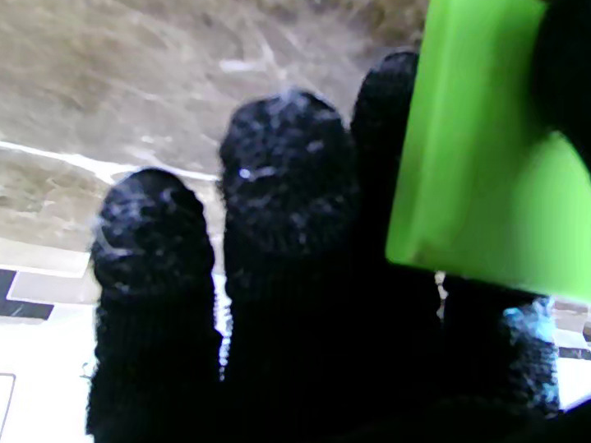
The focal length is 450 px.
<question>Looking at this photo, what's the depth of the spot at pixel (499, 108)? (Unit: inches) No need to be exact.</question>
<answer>It's about 3 inches away.</answer>
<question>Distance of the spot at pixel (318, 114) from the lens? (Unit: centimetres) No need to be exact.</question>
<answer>Maybe 7 centimetres.</answer>
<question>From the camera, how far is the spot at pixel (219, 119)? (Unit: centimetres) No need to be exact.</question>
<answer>The camera is 14 centimetres from the spot at pixel (219, 119).</answer>
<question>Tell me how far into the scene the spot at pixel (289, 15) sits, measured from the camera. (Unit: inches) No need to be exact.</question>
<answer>It's 4 inches away.</answer>
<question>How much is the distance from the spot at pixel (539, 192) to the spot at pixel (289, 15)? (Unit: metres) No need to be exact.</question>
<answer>Roughly 0.06 metres.</answer>
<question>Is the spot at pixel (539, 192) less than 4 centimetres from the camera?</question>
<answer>nope</answer>
